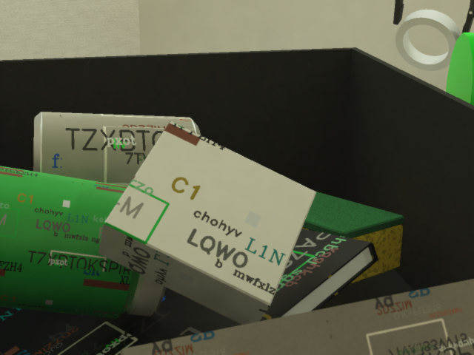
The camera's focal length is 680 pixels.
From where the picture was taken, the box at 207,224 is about 12.5 in away.
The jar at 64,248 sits 12.9 in from the camera.
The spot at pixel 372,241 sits 18.5 in from the camera.
